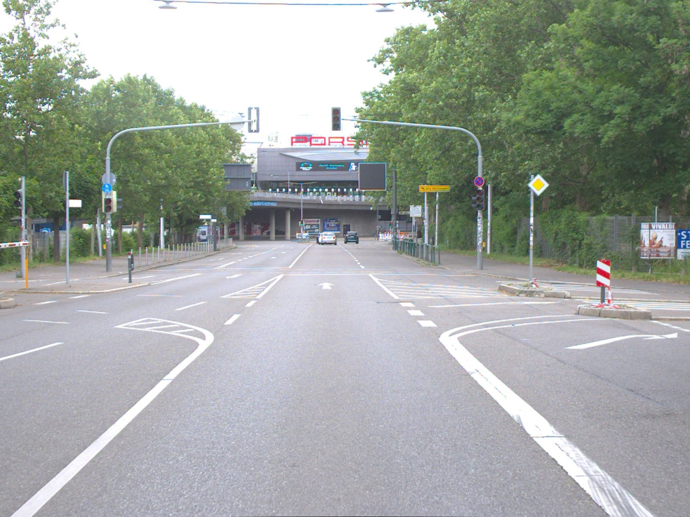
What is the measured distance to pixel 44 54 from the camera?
62.8 m

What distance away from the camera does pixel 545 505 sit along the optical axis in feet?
27.6

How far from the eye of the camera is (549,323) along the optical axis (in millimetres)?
24866

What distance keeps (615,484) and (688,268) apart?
131 ft

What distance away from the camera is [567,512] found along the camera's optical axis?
322 inches

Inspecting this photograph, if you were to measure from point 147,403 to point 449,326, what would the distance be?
11049 millimetres

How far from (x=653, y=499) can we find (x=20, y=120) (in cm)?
5619

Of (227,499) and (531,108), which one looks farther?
(531,108)

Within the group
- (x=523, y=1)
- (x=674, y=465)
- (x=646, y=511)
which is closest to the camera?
(x=646, y=511)

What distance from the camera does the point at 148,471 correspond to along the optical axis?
9.34 meters

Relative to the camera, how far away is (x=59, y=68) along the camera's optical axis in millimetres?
60179

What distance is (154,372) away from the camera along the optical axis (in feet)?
51.9

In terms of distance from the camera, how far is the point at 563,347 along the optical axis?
64.6ft

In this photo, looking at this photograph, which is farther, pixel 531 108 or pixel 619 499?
pixel 531 108

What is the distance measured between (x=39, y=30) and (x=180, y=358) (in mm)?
46972

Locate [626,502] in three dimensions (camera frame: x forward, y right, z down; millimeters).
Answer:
(8395, 1599, 1379)

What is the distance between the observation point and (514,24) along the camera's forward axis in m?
65.3

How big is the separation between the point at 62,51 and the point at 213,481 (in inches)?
2172

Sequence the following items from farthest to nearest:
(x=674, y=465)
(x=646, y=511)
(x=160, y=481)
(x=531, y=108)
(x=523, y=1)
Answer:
(x=523, y=1) → (x=531, y=108) → (x=674, y=465) → (x=160, y=481) → (x=646, y=511)

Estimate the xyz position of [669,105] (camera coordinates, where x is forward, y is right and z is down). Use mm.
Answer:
(47877, 10512, -4932)

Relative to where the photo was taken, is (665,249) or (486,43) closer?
(665,249)

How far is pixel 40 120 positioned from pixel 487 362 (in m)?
48.9

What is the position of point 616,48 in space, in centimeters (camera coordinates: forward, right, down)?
(4951, 908, -698)
